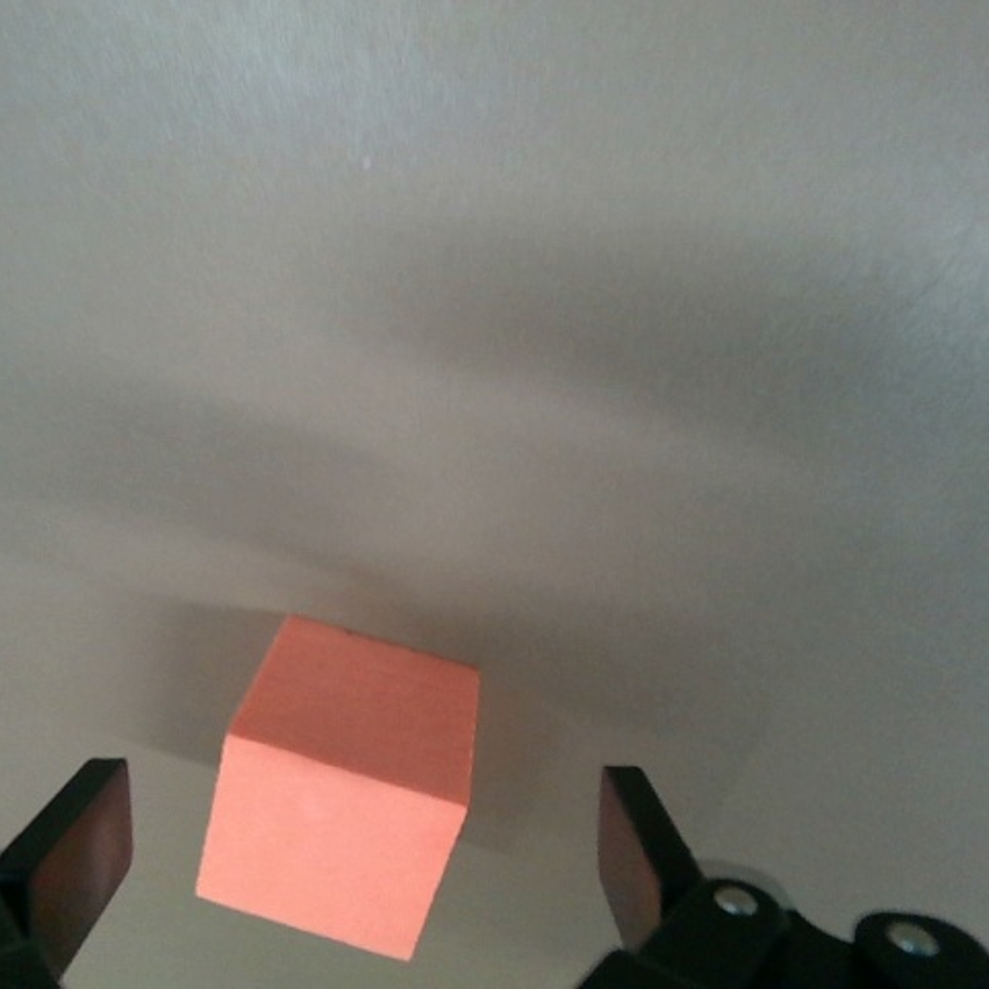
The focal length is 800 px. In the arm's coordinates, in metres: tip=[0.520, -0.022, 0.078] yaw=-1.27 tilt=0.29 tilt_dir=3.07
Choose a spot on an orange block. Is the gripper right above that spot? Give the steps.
Orange block: at (349, 751)
Spot straight below the gripper: (411, 610)
Gap right in the picture ≈ -0.010 m
Gap up in the picture ≈ -0.014 m
Picture right, in the arm's axes = (cos(yaw), sin(yaw)) = (cos(-1.27), sin(-1.27)) = (0.296, -0.955)
Picture up, in the arm's axes = (-sin(yaw), cos(yaw)) = (0.955, 0.296)
Move = gap right · picture right + gap up · picture up = -0.010 · (0.296, -0.955) + (-0.014) · (0.955, 0.296) = (-0.016, 0.005) m
Goal = tip + move = (0.520, -0.022) + (-0.016, 0.005) = (0.504, -0.017) m
Distance to move = √((-0.016)² + 0.005²) = 0.017 m
Lined up (within 0.02 m)? 0.017 < 0.02, so yes
